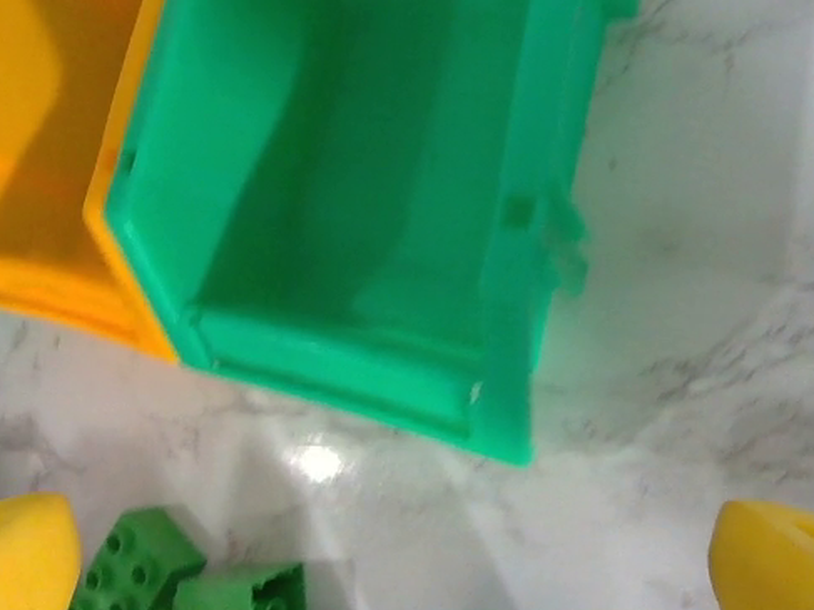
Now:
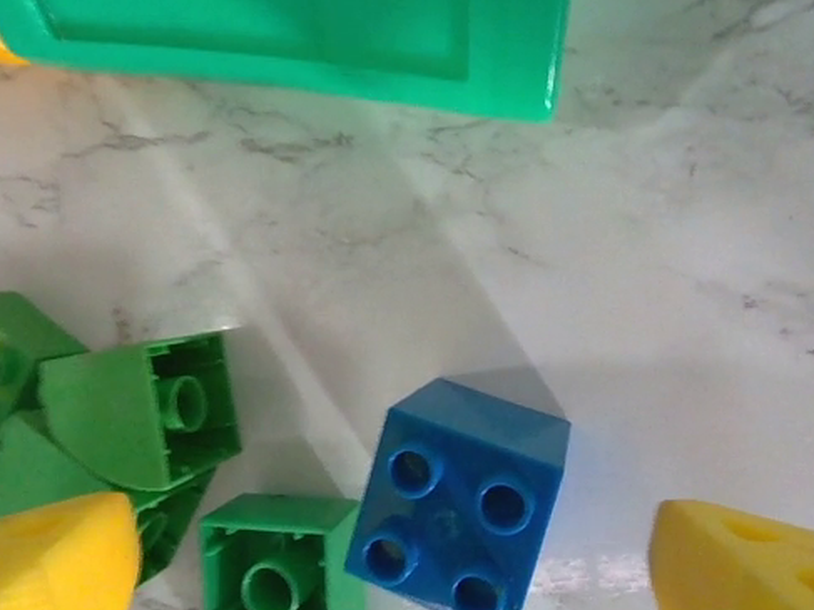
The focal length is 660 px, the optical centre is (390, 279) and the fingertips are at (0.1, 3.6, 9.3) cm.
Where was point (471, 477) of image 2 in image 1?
out of view
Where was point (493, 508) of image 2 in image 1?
out of view
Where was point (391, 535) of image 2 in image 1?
out of view
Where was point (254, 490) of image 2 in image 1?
out of view
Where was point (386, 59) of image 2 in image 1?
[419, 415]
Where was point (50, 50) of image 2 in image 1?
[209, 369]
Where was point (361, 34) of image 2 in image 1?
[404, 399]
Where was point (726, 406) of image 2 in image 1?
out of view
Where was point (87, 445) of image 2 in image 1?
out of view
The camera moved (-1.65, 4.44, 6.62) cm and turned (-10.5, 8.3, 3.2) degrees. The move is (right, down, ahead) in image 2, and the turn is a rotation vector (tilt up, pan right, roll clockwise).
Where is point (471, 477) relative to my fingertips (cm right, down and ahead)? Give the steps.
In image 1: out of view, so can't triangulate
Depth ≈ 11.1 cm
Right of the camera = (x - centre x) × depth / focal length = (471 - 390) × 11.1 / 660 = 1.4 cm
Down from the camera = (y - centre y) × depth / focal length = (477 - 279) × 11.1 / 660 = 3.3 cm
Offset = (right, down, depth) - fingertips = (1.4, 3.3, 11.1) - (0.1, 3.6, 9.3) = (1.3, -0.3, 1.8) cm
Would closing now pinch that exact spot? no
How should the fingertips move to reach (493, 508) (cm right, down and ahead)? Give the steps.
In image 1: out of view, so can't triangulate
Depth ≈ 11.0 cm
Right of the camera = (x - centre x) × depth / focal length = (493 - 390) × 11.0 / 660 = 1.7 cm
Down from the camera = (y - centre y) × depth / focal length = (508 - 279) × 11.0 / 660 = 3.8 cm
Offset = (right, down, depth) - fingertips = (1.7, 3.8, 11.0) - (0.1, 3.6, 9.3) = (1.6, 0.2, 1.7) cm
Would closing now pinch that exact spot? maybe
